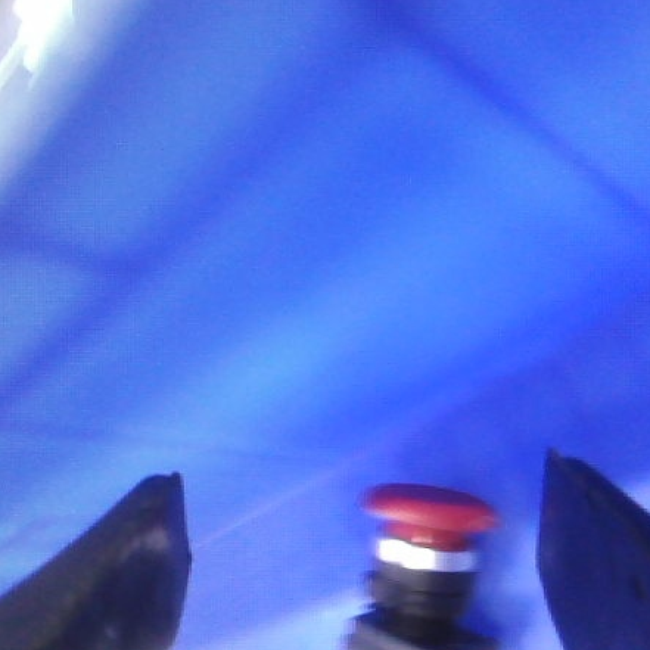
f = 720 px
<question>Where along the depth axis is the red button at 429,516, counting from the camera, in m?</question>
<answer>0.205 m, roughly.</answer>
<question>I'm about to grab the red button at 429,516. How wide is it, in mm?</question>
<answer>17 mm</answer>
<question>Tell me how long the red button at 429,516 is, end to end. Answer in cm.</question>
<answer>It comes to about 3.7 cm.</answer>
